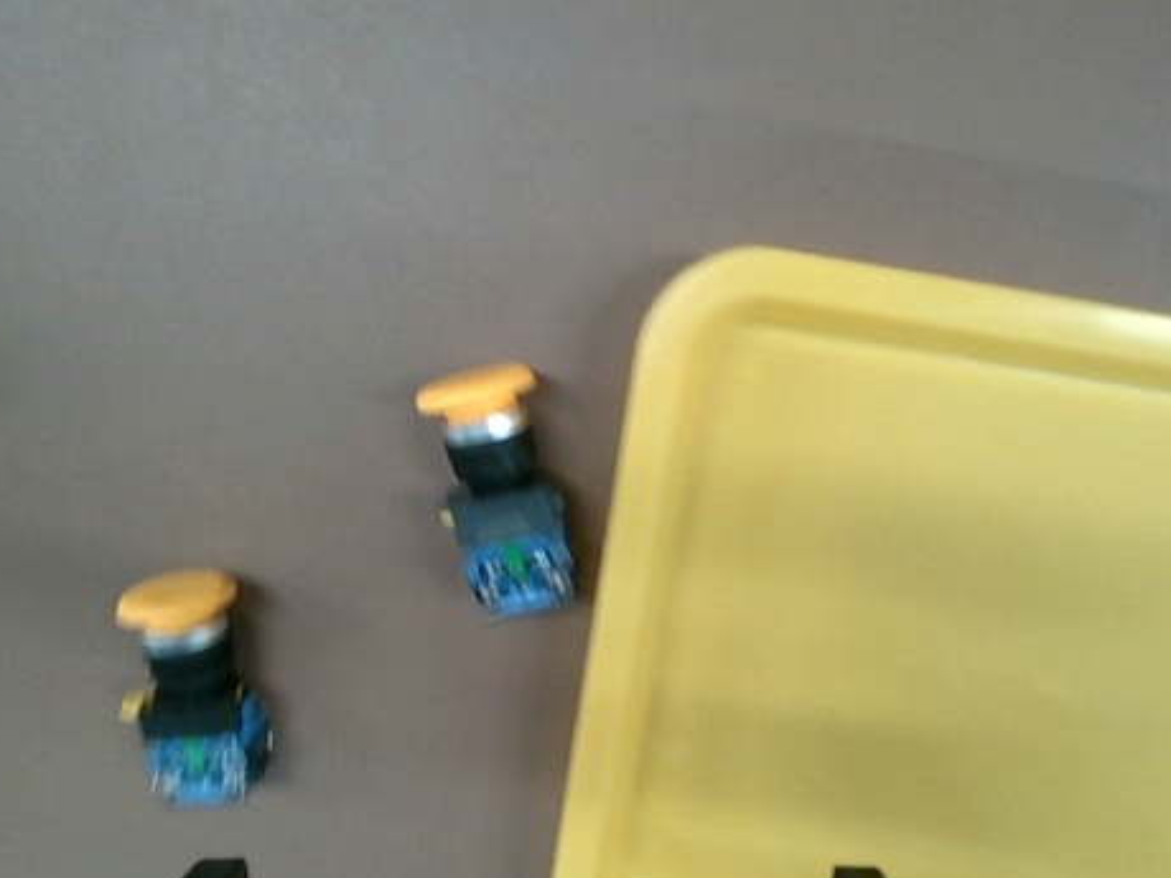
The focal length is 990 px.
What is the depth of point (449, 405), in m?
0.306
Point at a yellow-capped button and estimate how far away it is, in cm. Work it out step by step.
Location: (179, 601)
Edges: (118, 603), (230, 603)
Size in the image = 230 - 118 = 112 px
True size ≈ 3.7 cm
Distance from the camera = focal length × true size / size in the image = 990 × 3.7 / 112 = 32.7 cm
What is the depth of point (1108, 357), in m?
0.307
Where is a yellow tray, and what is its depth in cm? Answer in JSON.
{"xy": [1014, 601], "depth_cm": 34.5}
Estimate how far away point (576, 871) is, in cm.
34.8
